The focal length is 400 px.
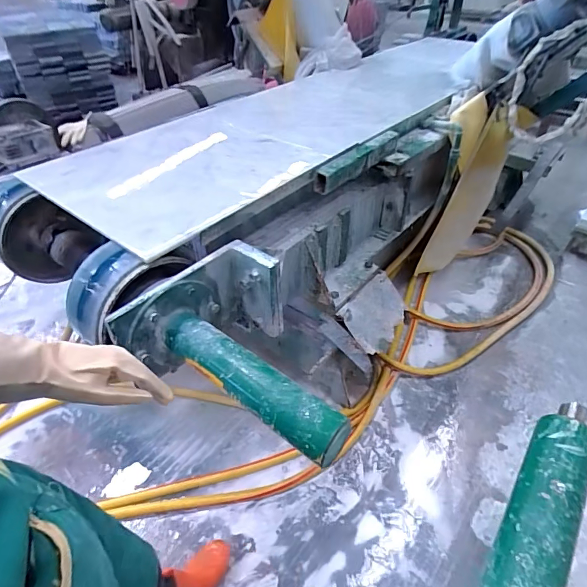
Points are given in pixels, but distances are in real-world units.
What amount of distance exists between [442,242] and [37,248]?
4.799 feet

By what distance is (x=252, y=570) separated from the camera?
1079mm

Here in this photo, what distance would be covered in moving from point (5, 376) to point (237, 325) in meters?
0.723

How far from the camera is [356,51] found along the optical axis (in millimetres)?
1683

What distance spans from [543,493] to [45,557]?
23.99 inches

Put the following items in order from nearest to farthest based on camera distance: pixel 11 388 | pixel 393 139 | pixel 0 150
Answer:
pixel 11 388, pixel 0 150, pixel 393 139

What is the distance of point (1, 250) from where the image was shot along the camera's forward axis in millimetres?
1032

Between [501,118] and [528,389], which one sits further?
[528,389]

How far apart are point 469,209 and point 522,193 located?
524 mm

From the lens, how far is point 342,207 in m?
1.205

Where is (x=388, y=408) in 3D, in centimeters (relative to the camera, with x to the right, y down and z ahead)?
(33.3, 40.1, 141.5)

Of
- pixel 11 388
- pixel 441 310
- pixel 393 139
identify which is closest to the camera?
pixel 11 388

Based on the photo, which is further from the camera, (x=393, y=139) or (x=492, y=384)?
(x=492, y=384)

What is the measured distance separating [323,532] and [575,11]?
1.624 metres

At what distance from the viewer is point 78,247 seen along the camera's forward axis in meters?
1.020

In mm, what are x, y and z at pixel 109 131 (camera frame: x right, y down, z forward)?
(-620, -547, 1367)

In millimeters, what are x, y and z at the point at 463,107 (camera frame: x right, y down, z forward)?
(584, -639, 1388)

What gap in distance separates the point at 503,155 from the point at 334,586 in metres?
1.465

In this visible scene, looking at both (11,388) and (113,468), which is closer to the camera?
(11,388)

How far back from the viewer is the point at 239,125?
49.93 inches

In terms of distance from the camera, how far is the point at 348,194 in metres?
1.288

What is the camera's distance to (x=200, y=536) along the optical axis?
1.134 m

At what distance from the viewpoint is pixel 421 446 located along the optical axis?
1334 mm
